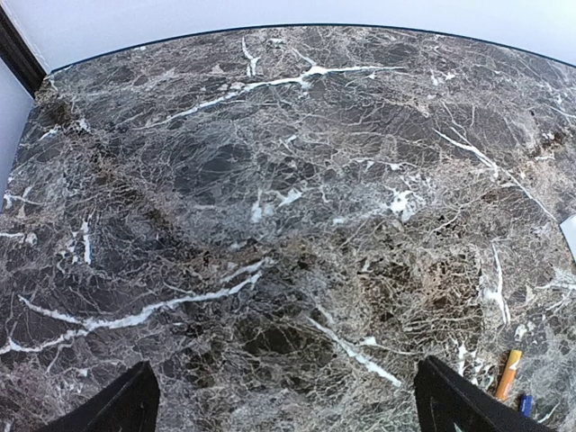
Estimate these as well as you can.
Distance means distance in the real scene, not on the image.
<question>how far away is point (229, 343) from point (31, 344)
Tell me briefly.</question>
<answer>184 millimeters or so.</answer>
<question>how far away is point (375, 412) from point (496, 45)
Tell me briefly.</question>
<answer>502 millimeters or so.</answer>
<question>how far away is point (363, 326) from point (364, 369)
Tell me briefly.</question>
<answer>32 millimeters or so.</answer>
<question>What depth would a depth sensor at the camera report for point (496, 45)? Answer in a sentence.</question>
<answer>Its depth is about 339 millimeters.</answer>
<question>I'd like the distance from the camera to point (363, 326). Tell me briefly.</question>
<answer>Roughly 206 millimeters from the viewpoint.</answer>
<question>How far does point (229, 343) lie from the point of view of this shot? Answer in a sentence.</question>
<answer>The depth is 202 millimeters.</answer>
<question>What depth does the camera see point (364, 369) at? Tell me briefly.</question>
<answer>195 millimeters, roughly.</answer>
